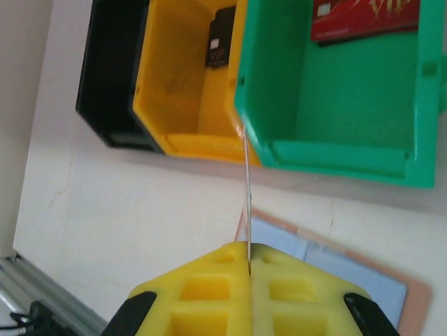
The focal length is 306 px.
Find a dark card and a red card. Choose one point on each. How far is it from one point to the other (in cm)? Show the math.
Dark card: at (222, 30), depth ≈ 32.3 cm
Red card: at (368, 2), depth ≈ 23.1 cm
Difference in the image plane ≈ 11.9 cm
Depth difference = 32.3 − 23.1 = 9.2 cm
Total distance = √(difference in the image plane² + depth difference²) = √(11.9² + 9.2²) = 15.0 cm
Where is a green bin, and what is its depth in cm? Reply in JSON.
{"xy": [348, 158], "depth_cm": 19.7}
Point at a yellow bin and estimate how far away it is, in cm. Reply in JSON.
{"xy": [182, 111], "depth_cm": 31.7}
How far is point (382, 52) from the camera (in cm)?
23.0
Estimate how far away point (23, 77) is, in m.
0.666
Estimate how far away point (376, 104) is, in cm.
23.0
